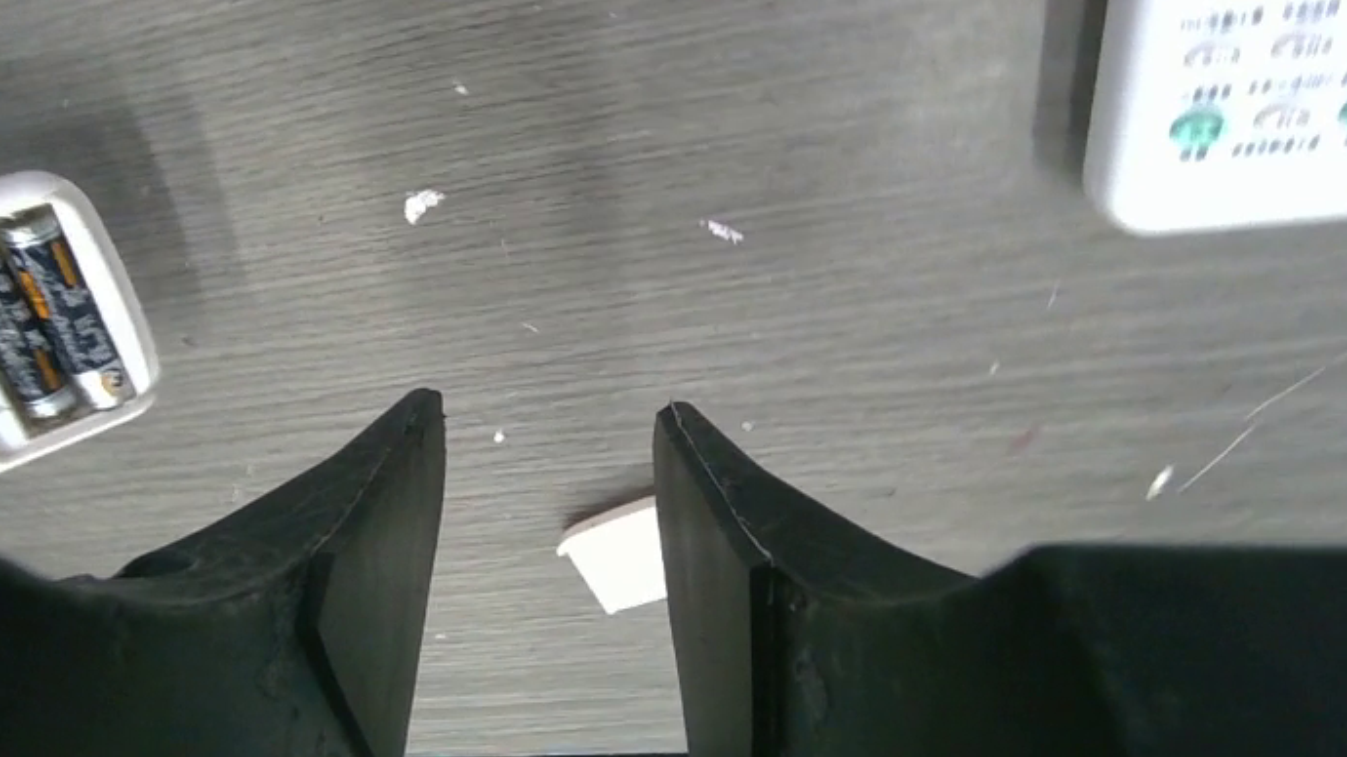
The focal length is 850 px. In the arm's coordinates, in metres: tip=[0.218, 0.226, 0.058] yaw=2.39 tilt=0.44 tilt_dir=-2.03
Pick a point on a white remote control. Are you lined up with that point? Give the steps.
White remote control: pixel (1240, 82)
Spot straight below the gripper: (581, 303)
Offset right in the image ≈ 0.110 m
Offset up in the image ≈ 0.056 m
Image right, in the arm's axes = (cos(yaw), sin(yaw)) = (cos(2.39), sin(2.39)) = (-0.731, 0.683)
Image up, in the arm's axes = (-sin(yaw), cos(yaw)) = (-0.683, -0.731)
Move = offset right · image right + offset up · image up = 0.110 · (-0.731, 0.683) + 0.056 · (-0.683, -0.731) = (-0.119, 0.034) m
New position = tip + move = (0.218, 0.226) + (-0.119, 0.034) = (0.099, 0.260) m
Distance to move = √((-0.119)² + 0.034²) = 0.124 m
Lined up (within 0.02 m)? 0.124 ≥ 0.02, so no
